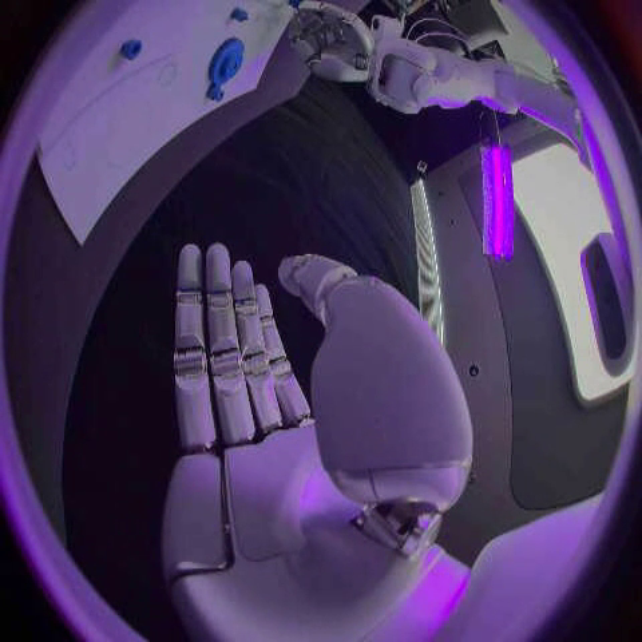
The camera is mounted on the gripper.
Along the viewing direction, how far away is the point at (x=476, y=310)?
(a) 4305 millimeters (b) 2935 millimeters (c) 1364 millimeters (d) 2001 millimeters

c

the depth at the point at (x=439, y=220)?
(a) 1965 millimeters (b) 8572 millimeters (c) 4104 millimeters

a

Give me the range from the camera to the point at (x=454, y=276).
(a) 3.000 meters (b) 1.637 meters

b

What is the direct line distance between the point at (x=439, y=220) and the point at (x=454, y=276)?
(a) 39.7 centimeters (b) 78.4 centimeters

b

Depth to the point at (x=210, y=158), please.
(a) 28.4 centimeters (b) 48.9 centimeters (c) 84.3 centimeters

a

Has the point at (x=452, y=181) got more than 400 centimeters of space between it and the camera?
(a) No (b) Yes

a

